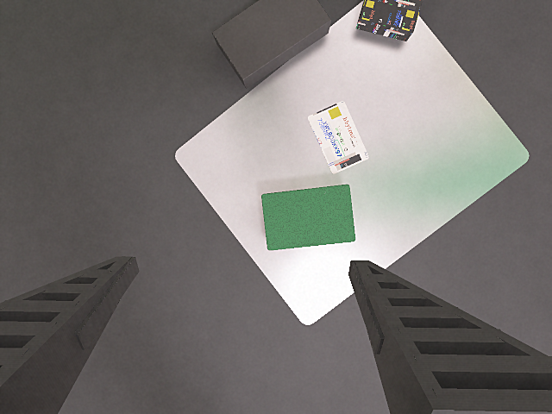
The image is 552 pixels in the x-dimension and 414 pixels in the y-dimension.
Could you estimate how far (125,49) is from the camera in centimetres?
38.0

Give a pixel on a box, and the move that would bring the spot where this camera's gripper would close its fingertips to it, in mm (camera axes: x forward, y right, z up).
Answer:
(270, 35), offset (254, 4, 236)

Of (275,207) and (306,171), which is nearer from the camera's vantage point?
(275,207)

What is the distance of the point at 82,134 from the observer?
1.259ft

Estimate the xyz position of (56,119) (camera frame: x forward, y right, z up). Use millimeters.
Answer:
(385, -311, 124)

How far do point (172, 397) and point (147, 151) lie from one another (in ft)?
1.137

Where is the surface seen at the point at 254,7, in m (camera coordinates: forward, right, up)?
(0.345, -0.028, 0.253)

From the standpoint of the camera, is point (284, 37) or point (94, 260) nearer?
point (284, 37)

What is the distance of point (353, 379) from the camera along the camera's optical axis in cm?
37.1

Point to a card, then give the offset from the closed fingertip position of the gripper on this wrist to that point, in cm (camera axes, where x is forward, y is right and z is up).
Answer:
(338, 137), offset (27.8, 9.5, 11.3)

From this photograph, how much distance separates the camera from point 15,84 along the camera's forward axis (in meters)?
0.387

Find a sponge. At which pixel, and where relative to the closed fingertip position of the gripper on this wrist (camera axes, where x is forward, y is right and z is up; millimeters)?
(308, 217), offset (245, 51, 6)

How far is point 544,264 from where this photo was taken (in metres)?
0.360

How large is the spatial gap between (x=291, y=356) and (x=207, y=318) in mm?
127

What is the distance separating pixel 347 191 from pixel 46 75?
448mm

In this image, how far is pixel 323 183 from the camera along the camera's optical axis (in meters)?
0.370

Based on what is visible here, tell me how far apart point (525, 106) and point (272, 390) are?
511mm

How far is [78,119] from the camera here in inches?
15.12

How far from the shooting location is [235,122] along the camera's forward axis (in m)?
0.374
